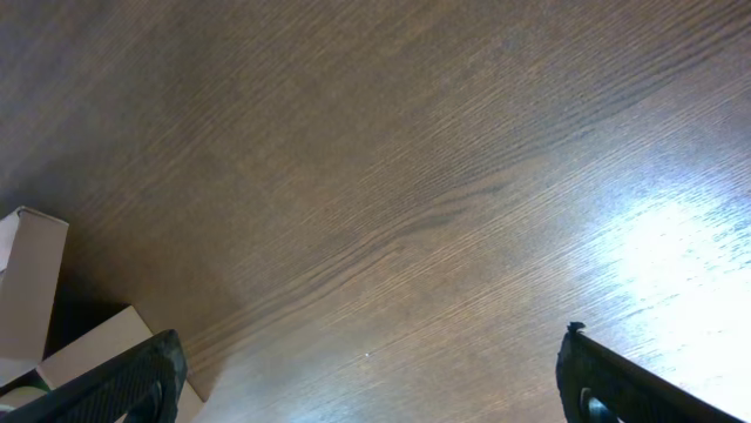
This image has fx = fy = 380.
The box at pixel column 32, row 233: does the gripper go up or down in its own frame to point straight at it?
down
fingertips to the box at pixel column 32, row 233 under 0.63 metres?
yes
